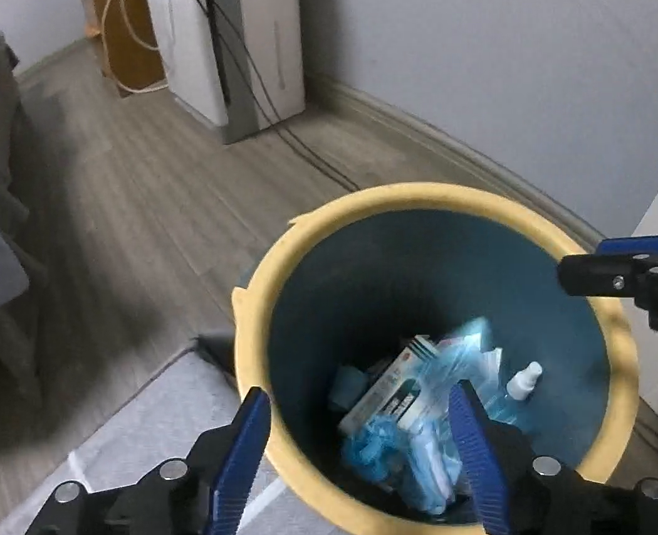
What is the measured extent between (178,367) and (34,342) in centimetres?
47.8

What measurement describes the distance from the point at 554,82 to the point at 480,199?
34.7cm

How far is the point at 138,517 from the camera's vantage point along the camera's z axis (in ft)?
0.19

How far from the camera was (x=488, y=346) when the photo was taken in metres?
0.36

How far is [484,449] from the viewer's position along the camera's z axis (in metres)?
0.08

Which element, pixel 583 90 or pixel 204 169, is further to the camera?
pixel 204 169

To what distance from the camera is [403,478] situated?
0.29 metres

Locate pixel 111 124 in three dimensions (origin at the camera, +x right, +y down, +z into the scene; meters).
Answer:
(-0.681, -0.452, 1.008)

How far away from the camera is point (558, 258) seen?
25.8 cm

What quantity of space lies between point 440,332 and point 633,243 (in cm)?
27.2

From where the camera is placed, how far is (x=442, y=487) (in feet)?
0.92

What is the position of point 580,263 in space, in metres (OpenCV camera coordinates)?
(0.110, -0.004, 0.143)

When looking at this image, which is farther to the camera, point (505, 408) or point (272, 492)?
point (505, 408)

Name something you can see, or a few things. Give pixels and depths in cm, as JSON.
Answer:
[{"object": "printed box", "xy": [393, 391], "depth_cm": 34.5}, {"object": "white appliance", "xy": [249, 2], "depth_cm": 63.6}, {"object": "grey rug", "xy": [124, 448], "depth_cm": 20.6}, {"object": "small white bottle", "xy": [525, 379], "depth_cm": 30.0}]

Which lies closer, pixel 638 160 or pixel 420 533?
pixel 420 533

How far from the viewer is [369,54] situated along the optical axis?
2.380ft

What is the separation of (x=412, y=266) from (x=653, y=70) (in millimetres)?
425

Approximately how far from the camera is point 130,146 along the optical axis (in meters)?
0.90
